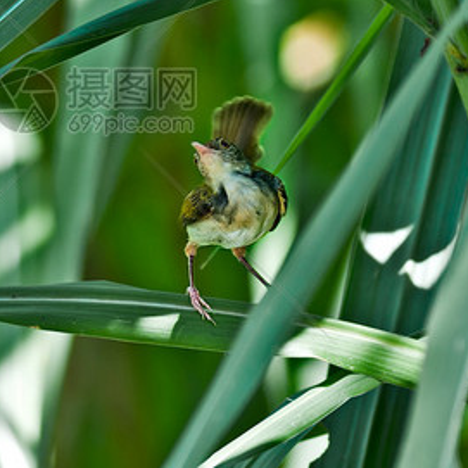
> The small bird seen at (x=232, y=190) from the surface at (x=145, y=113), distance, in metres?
0.050 metres
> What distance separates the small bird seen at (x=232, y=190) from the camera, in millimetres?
The small bird seen at (x=232, y=190) sits about 648 millimetres away.
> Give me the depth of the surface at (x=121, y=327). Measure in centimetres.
It's about 68.8 centimetres away.
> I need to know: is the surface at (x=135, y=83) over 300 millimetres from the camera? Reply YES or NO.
YES
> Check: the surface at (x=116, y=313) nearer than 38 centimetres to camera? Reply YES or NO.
NO
